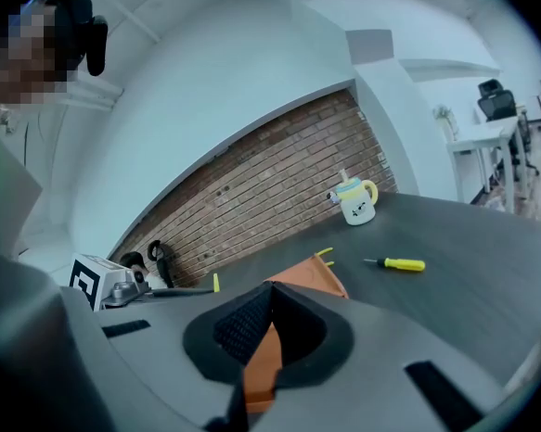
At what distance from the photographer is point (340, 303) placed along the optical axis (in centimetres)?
6.3

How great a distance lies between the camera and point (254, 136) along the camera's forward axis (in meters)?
0.828

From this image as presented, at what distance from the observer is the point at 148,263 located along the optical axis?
1.215 m

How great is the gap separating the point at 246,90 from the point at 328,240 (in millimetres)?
928

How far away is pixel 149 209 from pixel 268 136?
44.25 inches

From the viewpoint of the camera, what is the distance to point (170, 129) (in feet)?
2.498

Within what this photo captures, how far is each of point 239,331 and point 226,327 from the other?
12mm

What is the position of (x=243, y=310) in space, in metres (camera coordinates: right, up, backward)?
(-0.014, -0.050, -0.066)

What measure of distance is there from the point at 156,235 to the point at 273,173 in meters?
1.202

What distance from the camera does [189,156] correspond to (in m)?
0.785

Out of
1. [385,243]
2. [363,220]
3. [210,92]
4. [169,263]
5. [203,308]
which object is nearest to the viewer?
[203,308]

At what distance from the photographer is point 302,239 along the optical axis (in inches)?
25.33

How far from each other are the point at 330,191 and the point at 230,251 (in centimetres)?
81.9

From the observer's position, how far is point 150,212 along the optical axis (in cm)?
105.9

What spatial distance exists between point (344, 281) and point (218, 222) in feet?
2.922

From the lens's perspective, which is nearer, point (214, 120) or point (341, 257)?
point (341, 257)

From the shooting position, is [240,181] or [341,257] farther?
[240,181]

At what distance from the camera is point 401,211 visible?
0.374m

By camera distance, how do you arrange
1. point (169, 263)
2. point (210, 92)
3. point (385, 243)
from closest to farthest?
point (385, 243), point (210, 92), point (169, 263)

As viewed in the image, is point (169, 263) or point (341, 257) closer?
point (341, 257)

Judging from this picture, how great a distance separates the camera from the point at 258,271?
56.6 cm

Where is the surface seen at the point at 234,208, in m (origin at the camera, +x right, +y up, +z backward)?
(-0.248, 0.054, -0.941)

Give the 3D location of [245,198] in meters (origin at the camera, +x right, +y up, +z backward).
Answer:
(-0.167, 0.114, -0.918)
